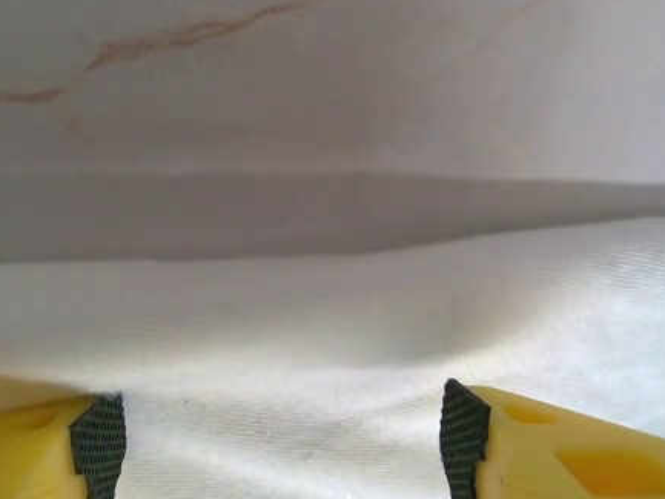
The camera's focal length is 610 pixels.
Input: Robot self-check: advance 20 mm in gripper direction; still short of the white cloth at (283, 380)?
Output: no
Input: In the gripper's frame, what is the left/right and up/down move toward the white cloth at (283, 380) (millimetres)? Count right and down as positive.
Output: (1, 0)
